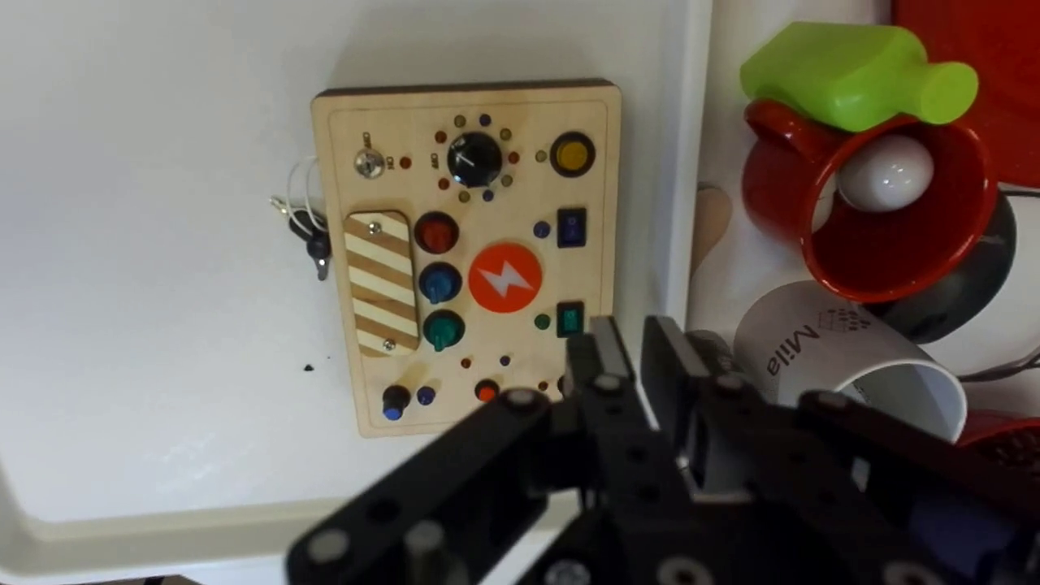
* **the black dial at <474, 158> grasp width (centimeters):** 2.7
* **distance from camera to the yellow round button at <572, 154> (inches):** 11.7
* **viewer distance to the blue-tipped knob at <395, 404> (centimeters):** 33.1
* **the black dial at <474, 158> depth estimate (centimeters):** 28.5
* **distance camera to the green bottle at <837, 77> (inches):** 9.7
